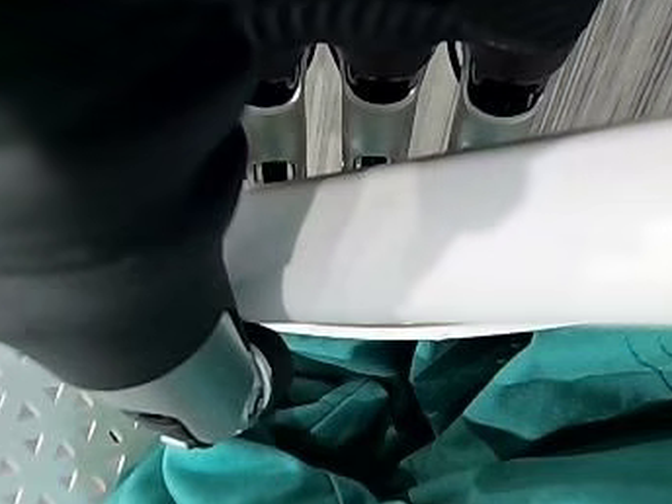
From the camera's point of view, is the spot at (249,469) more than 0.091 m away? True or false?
True

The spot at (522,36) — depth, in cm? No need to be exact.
9 cm

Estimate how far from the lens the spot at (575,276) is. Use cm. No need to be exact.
8 cm

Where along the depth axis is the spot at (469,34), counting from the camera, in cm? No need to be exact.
9 cm

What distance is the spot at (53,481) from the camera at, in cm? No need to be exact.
18 cm

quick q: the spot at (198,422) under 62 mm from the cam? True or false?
False

